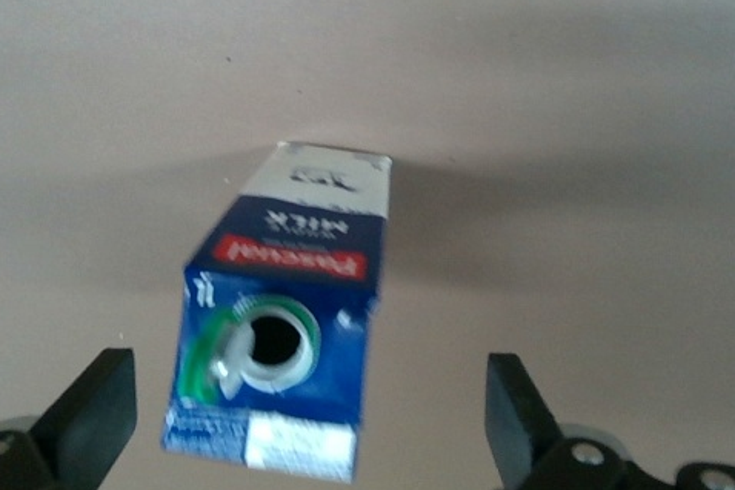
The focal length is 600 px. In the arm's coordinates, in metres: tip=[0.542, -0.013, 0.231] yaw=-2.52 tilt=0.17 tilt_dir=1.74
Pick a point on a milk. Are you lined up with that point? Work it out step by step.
Milk: pixel (282, 314)
Going straight down, the gripper lands at: (328, 312)
Gap right in the picture ≈ -0.016 m
Gap up in the picture ≈ -0.001 m
Picture right, in the arm's axes = (cos(yaw), sin(yaw)) = (cos(-2.52), sin(-2.52)) = (-0.813, -0.582)
Picture up, in the arm's axes = (-sin(yaw), cos(yaw)) = (0.582, -0.813)
Move = gap right · picture right + gap up · picture up = -0.016 · (-0.813, -0.582) + (-0.001) · (0.582, -0.813) = (0.012, 0.010) m
New position = tip + move = (0.542, -0.013) + (0.012, 0.010) = (0.554, -0.003) m
Length of the move = √(0.012² + 0.010²) = 0.016 m
Lined up (within 0.02 m)? 0.016 < 0.02, so yes
